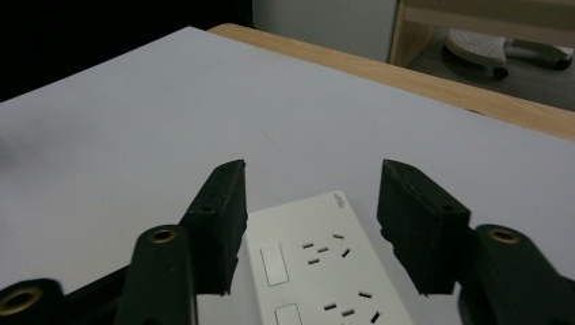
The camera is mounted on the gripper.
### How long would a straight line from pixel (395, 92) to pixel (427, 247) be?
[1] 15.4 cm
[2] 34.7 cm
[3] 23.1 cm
2

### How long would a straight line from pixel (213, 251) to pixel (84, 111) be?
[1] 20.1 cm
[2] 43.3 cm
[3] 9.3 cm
2

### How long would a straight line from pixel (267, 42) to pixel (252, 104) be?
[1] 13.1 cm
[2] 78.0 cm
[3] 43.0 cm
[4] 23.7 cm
4

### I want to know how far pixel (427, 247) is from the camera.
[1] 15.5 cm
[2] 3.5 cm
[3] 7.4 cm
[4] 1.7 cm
3

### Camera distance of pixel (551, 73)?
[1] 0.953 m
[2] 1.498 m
2

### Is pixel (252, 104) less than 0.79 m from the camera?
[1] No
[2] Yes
2

